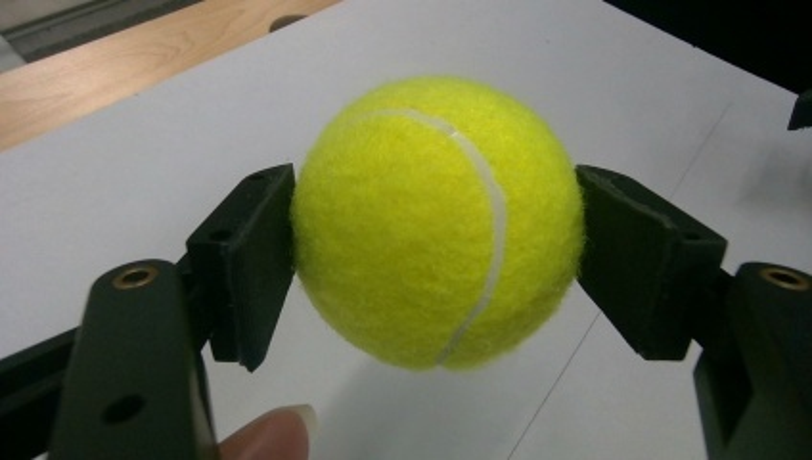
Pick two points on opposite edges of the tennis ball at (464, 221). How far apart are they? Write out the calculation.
Physical size ~ 6.7 cm
Edge pixels: (294, 227), (581, 217)
Size in pixels = sqrt((581 - 294)**2 + (227 - 217)**2) = 287 px
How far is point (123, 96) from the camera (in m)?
0.295
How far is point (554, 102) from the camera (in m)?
0.316
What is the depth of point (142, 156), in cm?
24.0
